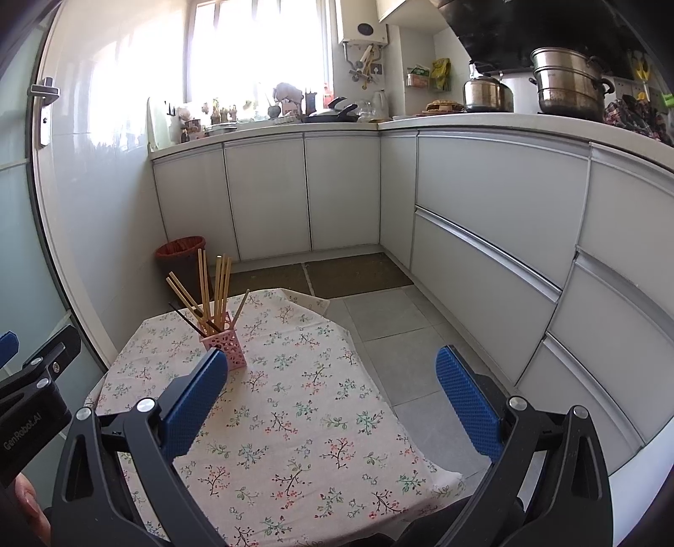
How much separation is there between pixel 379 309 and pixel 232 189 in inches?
36.21

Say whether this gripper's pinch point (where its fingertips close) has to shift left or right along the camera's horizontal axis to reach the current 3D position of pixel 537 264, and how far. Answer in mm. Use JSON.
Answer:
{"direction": "right", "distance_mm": 490}

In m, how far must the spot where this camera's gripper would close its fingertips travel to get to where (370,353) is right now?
0.794

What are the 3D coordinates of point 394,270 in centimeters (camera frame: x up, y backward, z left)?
(4.1, -139.0, -34.1)

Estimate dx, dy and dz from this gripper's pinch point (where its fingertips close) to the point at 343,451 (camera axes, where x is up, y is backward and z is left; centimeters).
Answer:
(-23.2, -20.8, -1.6)

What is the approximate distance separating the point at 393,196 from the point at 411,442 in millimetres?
1123

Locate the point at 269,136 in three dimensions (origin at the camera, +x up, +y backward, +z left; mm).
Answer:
(692, -1108, 307)

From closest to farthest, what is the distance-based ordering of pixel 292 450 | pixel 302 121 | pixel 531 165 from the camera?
pixel 292 450 < pixel 531 165 < pixel 302 121

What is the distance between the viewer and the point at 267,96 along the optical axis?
4.876 feet

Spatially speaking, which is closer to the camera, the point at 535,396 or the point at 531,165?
the point at 531,165

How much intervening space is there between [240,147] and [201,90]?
0.921 m

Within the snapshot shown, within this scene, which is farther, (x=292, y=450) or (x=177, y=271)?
(x=177, y=271)

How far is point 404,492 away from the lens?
264 millimetres

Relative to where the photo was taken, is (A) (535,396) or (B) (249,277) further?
(B) (249,277)

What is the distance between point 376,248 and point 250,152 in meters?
0.912

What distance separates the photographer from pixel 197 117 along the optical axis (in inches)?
54.28

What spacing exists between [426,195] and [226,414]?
96.3cm

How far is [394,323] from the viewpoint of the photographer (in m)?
1.011

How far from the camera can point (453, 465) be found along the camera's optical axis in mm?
480

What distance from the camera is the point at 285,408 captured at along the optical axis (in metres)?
0.414

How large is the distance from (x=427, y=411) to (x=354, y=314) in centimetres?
52.5

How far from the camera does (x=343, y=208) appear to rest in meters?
1.377

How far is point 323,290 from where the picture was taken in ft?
4.110

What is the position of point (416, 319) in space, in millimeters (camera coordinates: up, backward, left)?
(-170, -1022, -346)

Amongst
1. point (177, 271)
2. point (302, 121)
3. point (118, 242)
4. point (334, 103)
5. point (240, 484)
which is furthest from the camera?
point (302, 121)

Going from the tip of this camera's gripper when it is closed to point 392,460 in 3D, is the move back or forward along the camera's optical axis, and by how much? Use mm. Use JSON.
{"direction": "forward", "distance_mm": 185}

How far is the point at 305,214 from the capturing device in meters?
1.349
